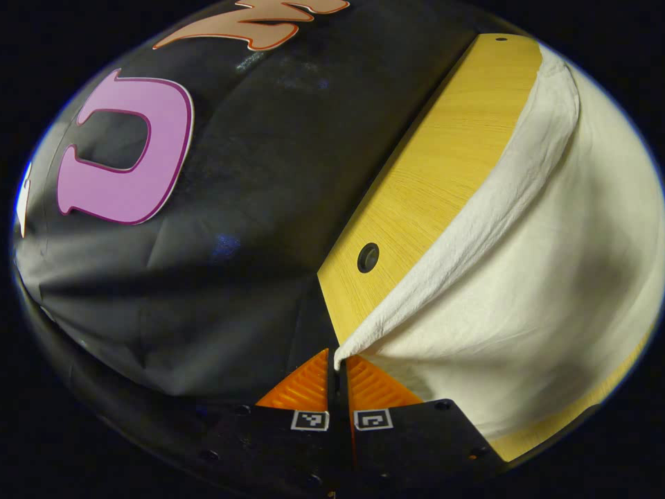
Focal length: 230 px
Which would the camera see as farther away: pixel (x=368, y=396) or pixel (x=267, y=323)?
pixel (x=267, y=323)
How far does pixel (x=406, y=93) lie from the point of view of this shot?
30.6 cm
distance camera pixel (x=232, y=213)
32.5 cm
